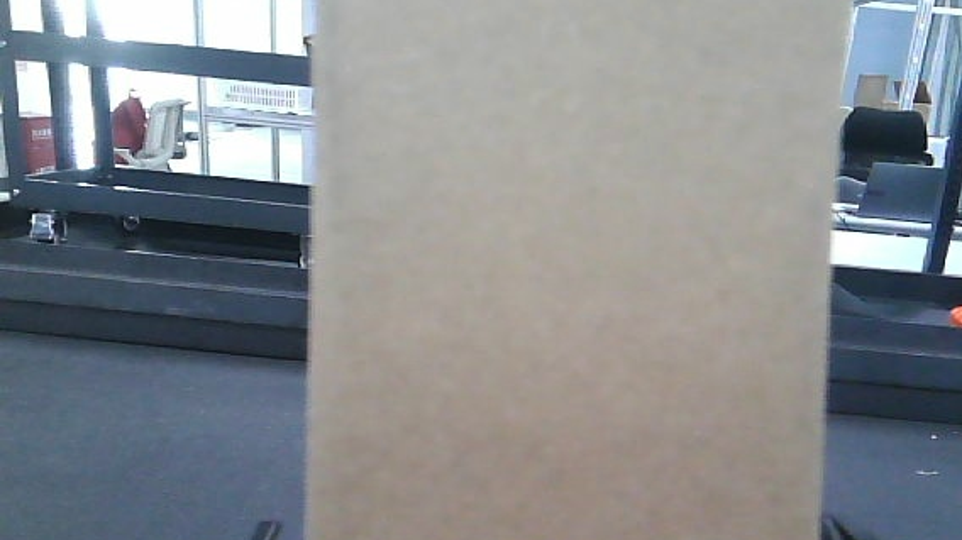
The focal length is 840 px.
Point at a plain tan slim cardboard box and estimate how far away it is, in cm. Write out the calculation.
Location: (576, 305)
Edges: (309, 367), (826, 376)
Apparent size = √((826 - 309)² + (376 - 367)²) = 517 px
Actual size ≈ 5.4 cm
Distance = focal length × actual size / apparent size = 840 × 5.4 / 517 = 8.8 cm
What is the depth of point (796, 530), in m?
0.088
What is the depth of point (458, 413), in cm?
8.6
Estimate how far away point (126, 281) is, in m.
0.997
